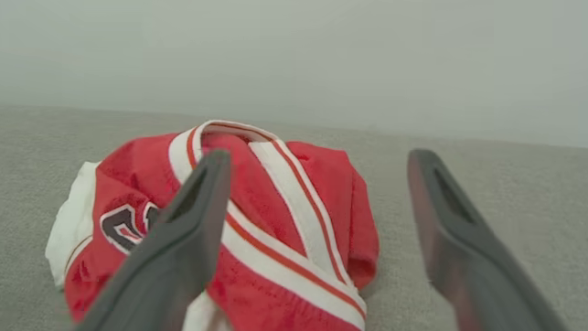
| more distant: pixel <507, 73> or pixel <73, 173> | pixel <507, 73> |
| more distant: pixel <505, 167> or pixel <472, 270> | pixel <505, 167> |
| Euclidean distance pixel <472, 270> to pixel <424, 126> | 59.6 centimeters |
